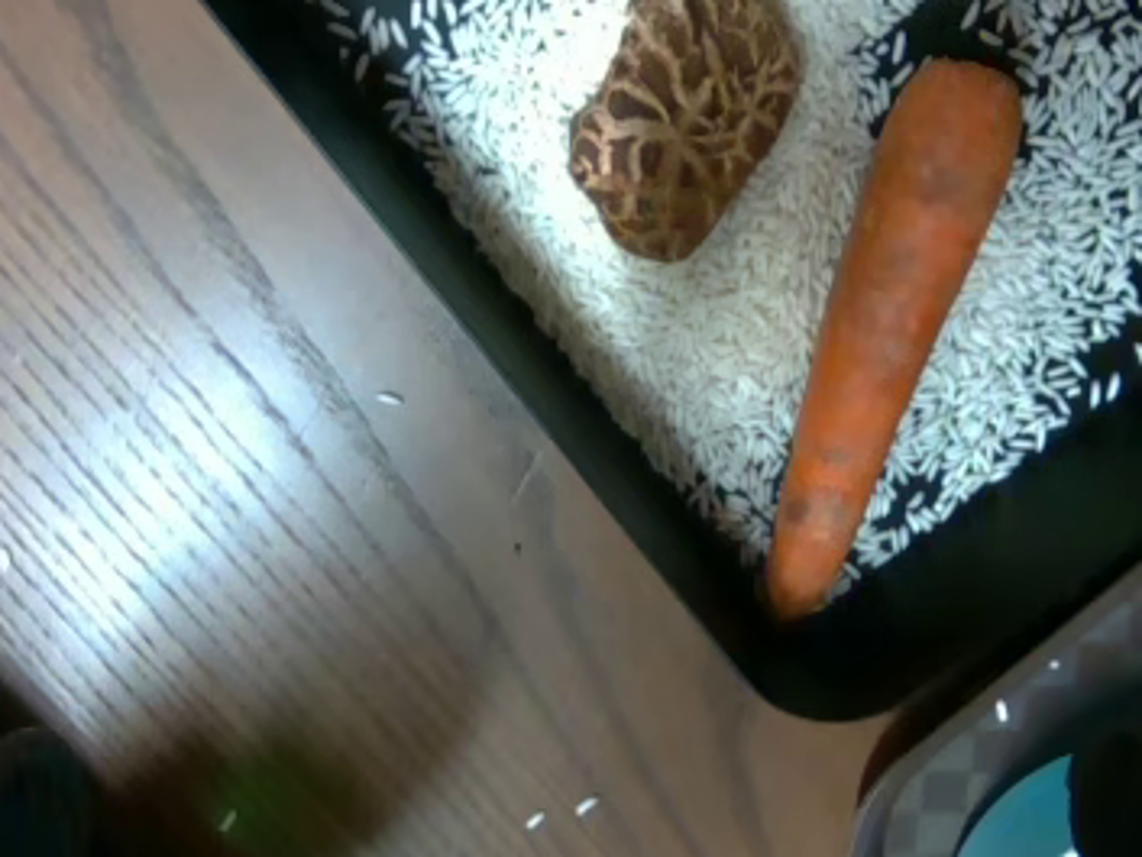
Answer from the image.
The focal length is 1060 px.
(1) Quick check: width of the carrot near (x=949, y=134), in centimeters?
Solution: 2.4
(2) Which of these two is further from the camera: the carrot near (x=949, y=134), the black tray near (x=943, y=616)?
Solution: black tray
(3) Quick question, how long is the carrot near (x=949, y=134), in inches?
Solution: 5.2
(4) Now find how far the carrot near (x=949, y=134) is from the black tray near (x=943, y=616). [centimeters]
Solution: 11.2
